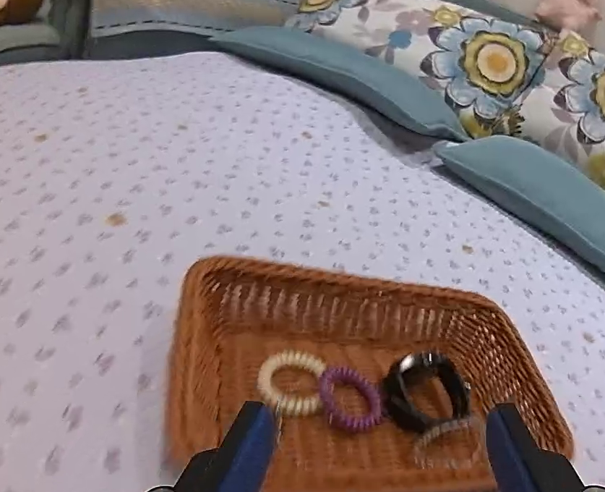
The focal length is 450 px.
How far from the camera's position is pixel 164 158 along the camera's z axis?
0.572 meters

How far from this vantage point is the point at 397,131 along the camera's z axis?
0.887 m

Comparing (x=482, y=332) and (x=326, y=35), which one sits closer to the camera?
(x=482, y=332)

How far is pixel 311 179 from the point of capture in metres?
0.694

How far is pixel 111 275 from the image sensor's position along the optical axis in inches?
14.82

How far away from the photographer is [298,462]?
0.269 m

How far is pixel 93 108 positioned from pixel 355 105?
528 millimetres

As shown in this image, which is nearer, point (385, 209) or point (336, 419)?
point (336, 419)

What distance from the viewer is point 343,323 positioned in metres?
0.375

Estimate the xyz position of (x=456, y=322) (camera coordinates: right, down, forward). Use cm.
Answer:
(14.5, 7.1, 39.9)

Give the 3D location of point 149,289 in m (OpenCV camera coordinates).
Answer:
(-0.136, 0.035, 0.378)

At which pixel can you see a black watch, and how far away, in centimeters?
(426, 389), 33.8 centimeters

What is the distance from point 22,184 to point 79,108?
0.816 ft

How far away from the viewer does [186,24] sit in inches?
40.12

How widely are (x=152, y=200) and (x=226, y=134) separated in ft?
0.806

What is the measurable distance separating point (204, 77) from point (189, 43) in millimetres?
225

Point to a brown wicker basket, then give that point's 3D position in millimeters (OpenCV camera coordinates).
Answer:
[220, 305], at (-65, 46, 346)

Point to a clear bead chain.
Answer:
[445, 433]

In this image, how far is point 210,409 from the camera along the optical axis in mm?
269

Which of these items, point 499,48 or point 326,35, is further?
point 326,35

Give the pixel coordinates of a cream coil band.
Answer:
(288,373)

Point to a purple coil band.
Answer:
(351, 397)
